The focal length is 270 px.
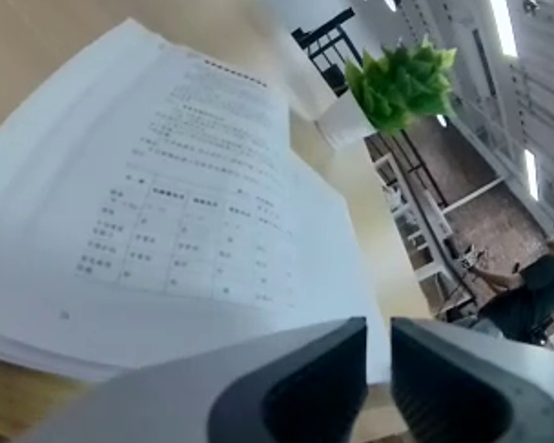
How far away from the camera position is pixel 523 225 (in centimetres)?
303.9

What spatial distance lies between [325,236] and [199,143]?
0.188 m

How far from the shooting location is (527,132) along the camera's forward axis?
2.864 m

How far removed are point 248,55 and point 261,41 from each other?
5.24 inches

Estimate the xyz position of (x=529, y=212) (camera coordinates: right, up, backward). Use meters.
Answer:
(3.740, 0.021, -2.997)

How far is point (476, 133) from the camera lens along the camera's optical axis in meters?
3.357

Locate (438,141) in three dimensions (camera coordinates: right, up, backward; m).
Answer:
(2.481, 1.266, -3.692)

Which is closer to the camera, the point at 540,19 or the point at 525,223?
the point at 540,19

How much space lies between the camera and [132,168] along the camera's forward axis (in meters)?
0.148

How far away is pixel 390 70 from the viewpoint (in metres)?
0.434

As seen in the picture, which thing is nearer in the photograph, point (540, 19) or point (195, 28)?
point (195, 28)

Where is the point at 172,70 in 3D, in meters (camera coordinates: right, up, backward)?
(-0.093, 0.119, -0.218)

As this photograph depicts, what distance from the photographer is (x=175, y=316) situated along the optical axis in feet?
0.370

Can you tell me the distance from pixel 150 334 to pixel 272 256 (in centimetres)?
7.2

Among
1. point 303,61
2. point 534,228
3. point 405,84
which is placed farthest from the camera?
point 534,228

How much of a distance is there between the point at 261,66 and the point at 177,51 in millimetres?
234

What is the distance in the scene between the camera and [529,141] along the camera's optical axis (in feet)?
9.578

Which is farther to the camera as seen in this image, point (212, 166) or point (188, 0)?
point (188, 0)

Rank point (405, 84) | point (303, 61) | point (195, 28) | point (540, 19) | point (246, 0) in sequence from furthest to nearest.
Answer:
point (540, 19)
point (303, 61)
point (246, 0)
point (405, 84)
point (195, 28)

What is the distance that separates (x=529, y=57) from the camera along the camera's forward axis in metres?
1.997

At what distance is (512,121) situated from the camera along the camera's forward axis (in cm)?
291.9

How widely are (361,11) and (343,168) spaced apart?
4.962 metres

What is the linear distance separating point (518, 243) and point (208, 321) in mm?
4634
